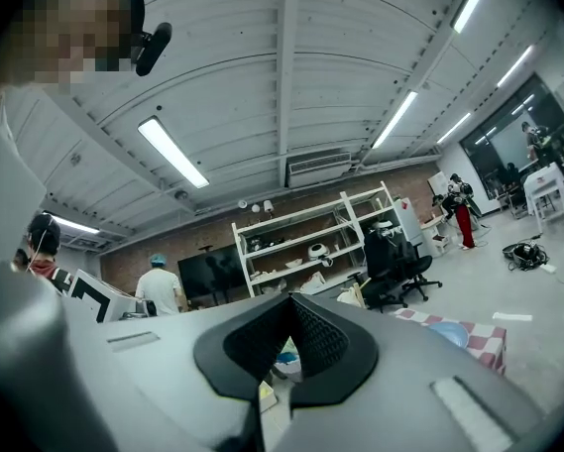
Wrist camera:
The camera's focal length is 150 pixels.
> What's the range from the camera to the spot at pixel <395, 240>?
Roughly 229 cm.
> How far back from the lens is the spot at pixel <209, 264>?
Roughly 238 cm.
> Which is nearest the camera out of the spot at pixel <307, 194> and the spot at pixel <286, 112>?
The spot at pixel <286, 112>.
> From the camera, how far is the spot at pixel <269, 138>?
Roughly 195 cm.
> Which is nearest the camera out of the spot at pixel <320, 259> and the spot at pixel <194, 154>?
The spot at pixel <194, 154>.
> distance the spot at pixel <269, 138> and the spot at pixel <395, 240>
Roughly 276 cm.
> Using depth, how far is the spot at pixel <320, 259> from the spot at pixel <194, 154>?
Roughly 237 cm.
